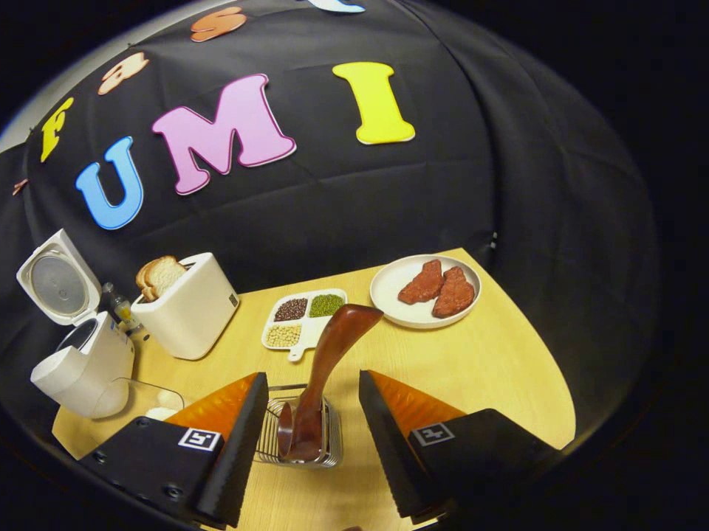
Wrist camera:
### what is distance of the point at (223, 326) to the camera
41.7 cm

### Estimate depth: the point at (147, 209).
48.2 cm

### What distance separates the point at (505, 330) from the camera?
28.1 cm

### Can you tell how far the point at (377, 261) is from the camera?
65.7 cm

### Find the distance between the point at (334, 181) and the camera.
54.4 cm

### Please report the distance between the lens and the point at (233, 321).
44.8 cm

